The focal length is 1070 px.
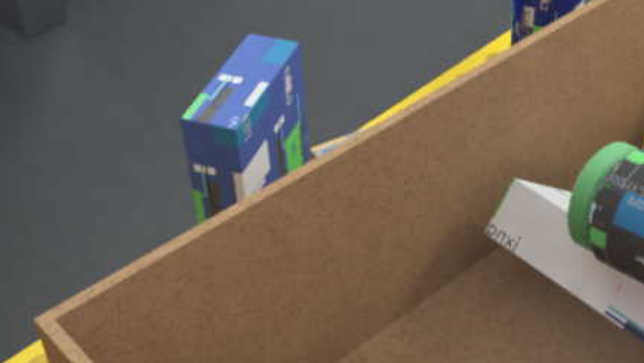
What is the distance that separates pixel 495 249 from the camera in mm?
767

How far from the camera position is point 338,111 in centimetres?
239.5

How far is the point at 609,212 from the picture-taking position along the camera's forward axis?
0.583 m

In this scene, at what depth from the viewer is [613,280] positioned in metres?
0.638

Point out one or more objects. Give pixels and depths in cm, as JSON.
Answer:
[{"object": "box", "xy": [615, 294], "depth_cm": 63.7}]

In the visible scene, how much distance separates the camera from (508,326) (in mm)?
712

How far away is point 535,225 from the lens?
0.677 meters

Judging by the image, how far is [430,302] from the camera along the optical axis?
733 mm
